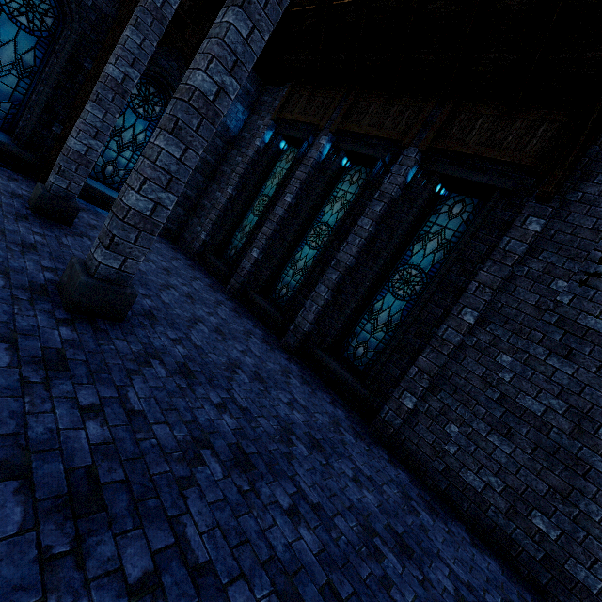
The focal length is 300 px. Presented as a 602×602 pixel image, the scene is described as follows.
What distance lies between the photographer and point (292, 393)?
5512mm

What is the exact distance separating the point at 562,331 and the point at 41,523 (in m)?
6.50

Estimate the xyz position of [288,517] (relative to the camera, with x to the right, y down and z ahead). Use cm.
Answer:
(-12, 207, 287)

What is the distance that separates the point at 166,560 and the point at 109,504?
539 millimetres

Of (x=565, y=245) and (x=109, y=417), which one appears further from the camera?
(x=565, y=245)

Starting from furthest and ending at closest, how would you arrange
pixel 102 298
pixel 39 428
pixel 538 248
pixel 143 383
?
pixel 538 248 → pixel 102 298 → pixel 143 383 → pixel 39 428

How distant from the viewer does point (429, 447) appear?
5414mm

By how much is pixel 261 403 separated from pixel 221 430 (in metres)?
1.13

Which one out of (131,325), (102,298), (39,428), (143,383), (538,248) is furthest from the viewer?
(538,248)

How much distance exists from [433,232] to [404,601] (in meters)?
6.28

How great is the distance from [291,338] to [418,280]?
3338 mm

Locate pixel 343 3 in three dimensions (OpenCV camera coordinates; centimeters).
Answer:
(119, -828, 837)

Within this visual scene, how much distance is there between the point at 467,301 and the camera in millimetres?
5613

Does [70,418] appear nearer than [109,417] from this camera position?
Yes

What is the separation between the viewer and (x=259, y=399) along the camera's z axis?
461cm

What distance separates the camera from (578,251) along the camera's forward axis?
4945mm

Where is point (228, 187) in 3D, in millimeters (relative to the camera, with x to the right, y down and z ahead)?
(-2683, -4172, 11078)

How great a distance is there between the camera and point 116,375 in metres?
3.26

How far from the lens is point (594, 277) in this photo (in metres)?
4.75

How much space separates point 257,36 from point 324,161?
18.2ft

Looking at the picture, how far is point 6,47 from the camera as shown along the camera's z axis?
7.52 meters

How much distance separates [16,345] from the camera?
2.85m

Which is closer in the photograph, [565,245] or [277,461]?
[277,461]
